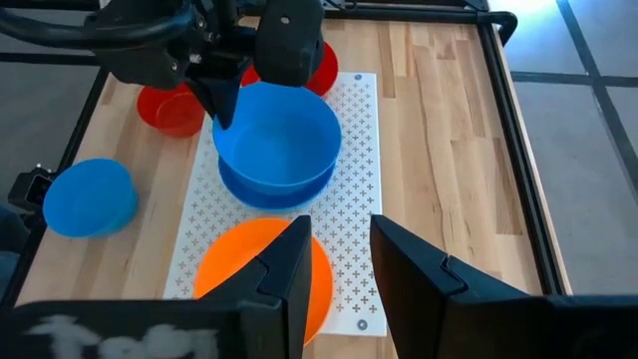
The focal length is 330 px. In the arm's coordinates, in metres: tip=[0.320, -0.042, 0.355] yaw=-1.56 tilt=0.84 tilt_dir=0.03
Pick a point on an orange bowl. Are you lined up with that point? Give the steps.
Orange bowl: pixel (240, 244)
Going straight down, the gripper lands at: (335, 307)
Error right in the image: about -0.087 m
Error up in the image: about 0.051 m
Image right, in the arm's axes = (cos(yaw), sin(yaw)) = (cos(-1.56), sin(-1.56)) = (0.011, -1.000)
Image up, in the arm's axes = (-sin(yaw), cos(yaw)) = (1.000, 0.011)
Move = error right * image right + error up * image up = -0.087 * (0.011, -1.000) + 0.051 * (1.000, 0.011) = (0.050, 0.088) m
New position = tip + move = (0.320, -0.042) + (0.050, 0.088) = (0.370, 0.046) m
Length of the move = sqrt(0.050^2 + 0.088^2) = 0.101 m
Lined up (within 0.02 m)? 0.101 >= 0.02, so no
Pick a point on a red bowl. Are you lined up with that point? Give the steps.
Red bowl: pixel (320, 84)
Going straight down, the gripper lands at: (335, 307)
Error right in the image: about -0.013 m
Error up in the image: about 0.249 m
Image right, in the arm's axes = (cos(yaw), sin(yaw)) = (cos(-1.56), sin(-1.56)) = (0.011, -1.000)
Image up, in the arm's axes = (-sin(yaw), cos(yaw)) = (1.000, 0.011)
Move = error right * image right + error up * image up = -0.013 * (0.011, -1.000) + 0.249 * (1.000, 0.011) = (0.249, 0.016) m
New position = tip + move = (0.320, -0.042) + (0.249, 0.016) = (0.569, -0.026) m
Length of the move = sqrt(0.249^2 + 0.016^2) = 0.250 m
Lined up (within 0.02 m)? 0.250 >= 0.02, so no
